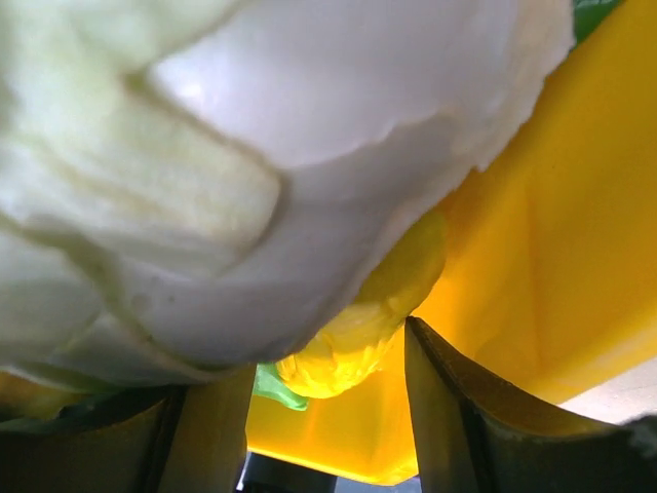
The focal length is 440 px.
(1) What's farther from the viewpoint: the spot at pixel (326, 461) or the spot at pixel (280, 173)?
Solution: My answer is the spot at pixel (326, 461).
(2) I'm wondering how far the spot at pixel (566, 465) is from the spot at pixel (280, 173). Roughly is fine.
Solution: approx 2 inches
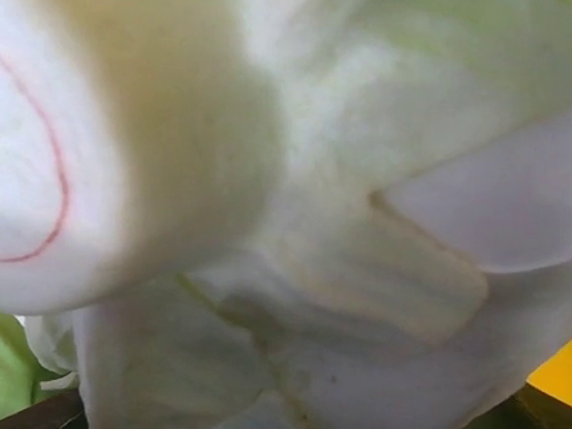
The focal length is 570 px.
(3) What's farther from the viewpoint: the spot at pixel (20, 342) or the spot at pixel (214, 349)?
Solution: My answer is the spot at pixel (20, 342).
(4) I'm wondering how far the spot at pixel (250, 330) is from the spot at pixel (458, 369). Roughly is fine.
Solution: approx 1 inch
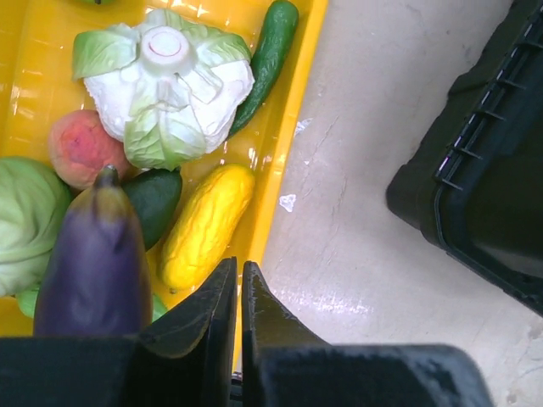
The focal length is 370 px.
(5) What's farther from the viewpoint: the spot at pixel (359, 297) or the spot at pixel (102, 303)?
Solution: My answer is the spot at pixel (359, 297).
(6) I'm wondering how far the spot at pixel (359, 297) is from the spot at pixel (13, 41). Roughly is fine.
Solution: approx 15 inches
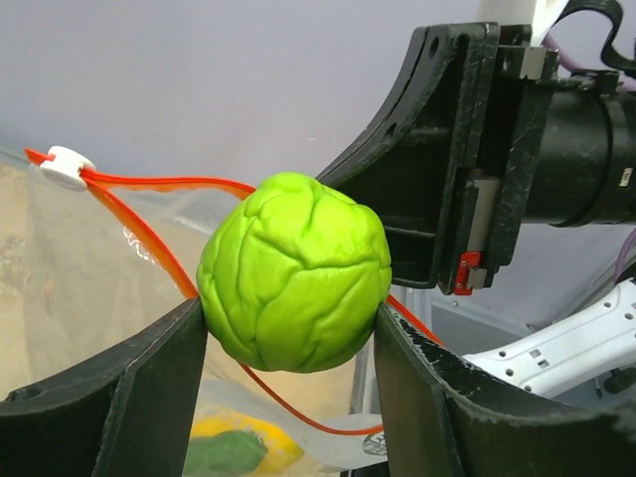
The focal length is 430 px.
(7) What's farther from the viewpoint: the spot at pixel (531, 127) or the spot at pixel (55, 89)?
Solution: My answer is the spot at pixel (55, 89).
(8) I'm wondering how far the spot at pixel (313, 249) is from the spot at pixel (531, 127). Roughly is fine.
Solution: approx 3 inches
